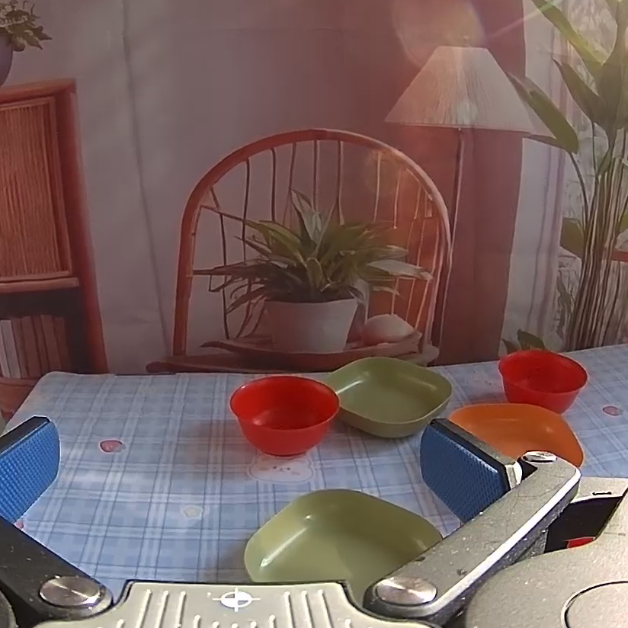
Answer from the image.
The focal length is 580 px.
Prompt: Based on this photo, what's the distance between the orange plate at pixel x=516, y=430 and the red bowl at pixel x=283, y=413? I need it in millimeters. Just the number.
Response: 265

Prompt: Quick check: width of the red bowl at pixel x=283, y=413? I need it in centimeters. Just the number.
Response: 10.7

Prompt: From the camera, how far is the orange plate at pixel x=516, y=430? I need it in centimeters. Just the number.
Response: 56.2

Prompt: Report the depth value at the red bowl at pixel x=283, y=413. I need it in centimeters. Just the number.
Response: 63.4

